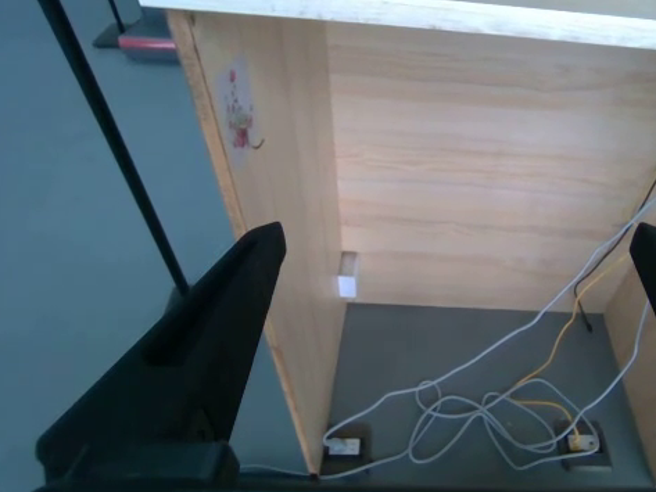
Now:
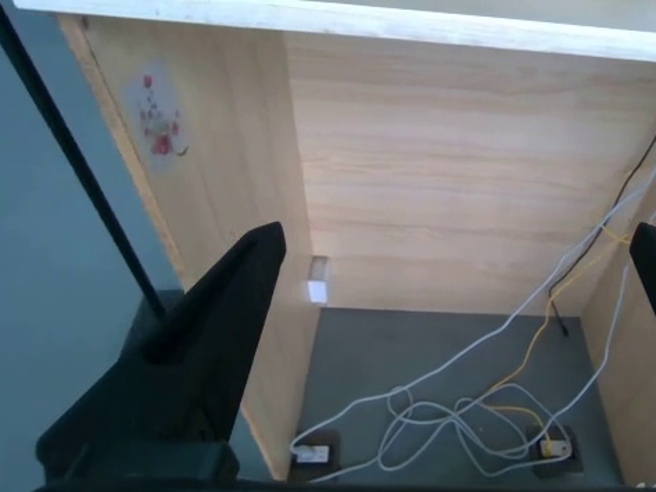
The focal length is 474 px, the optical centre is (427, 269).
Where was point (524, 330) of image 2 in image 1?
[552, 326]
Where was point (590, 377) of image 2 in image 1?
[617, 373]
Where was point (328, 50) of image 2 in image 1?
[369, 47]
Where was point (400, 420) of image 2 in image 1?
[429, 414]
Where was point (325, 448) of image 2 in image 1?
[356, 441]
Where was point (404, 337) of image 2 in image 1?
[430, 332]
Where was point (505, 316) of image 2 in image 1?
[534, 312]
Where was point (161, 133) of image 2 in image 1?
[240, 127]
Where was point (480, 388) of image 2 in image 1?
[507, 383]
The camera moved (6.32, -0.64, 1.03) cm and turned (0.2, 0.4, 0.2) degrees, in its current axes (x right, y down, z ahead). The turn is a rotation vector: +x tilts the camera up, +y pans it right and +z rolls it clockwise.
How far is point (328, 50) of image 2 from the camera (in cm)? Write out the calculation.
Same point in image 1: (369, 47)
Lens distortion: small
With the camera's turn undone = (369, 47) rotated by (-0.2, -0.4, -0.2) degrees = (365, 49)
Disparity in x = 365 - 328 = 37 px
Pixels from centre = 365 - 427 = -62 px
Depth = (focal length · move right - pixels from centre · move ahead) / disparity = (474 · 6.32 - (-62) · 1.03) / 37 = (2995.68 - (-63.86)) / 37 = 3059.54 / 37 = 82.7 cm
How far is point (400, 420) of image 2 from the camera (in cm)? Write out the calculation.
Same point in image 1: (429, 414)
Lens distortion: small
With the camera's turn undone = (429, 414) rotated by (-0.2, -0.4, -0.2) degrees = (426, 416)
Disparity in x = 426 - 400 = 26 px
Pixels from centre = 426 - 427 = -1 px
Depth = (focal length · move right - pixels from centre · move ahead) / disparity = (474 · 6.32 - (-1) · 1.03) / 26 = (2995.68 - (-1.03)) / 26 = 2996.71 / 26 = 115.3 cm
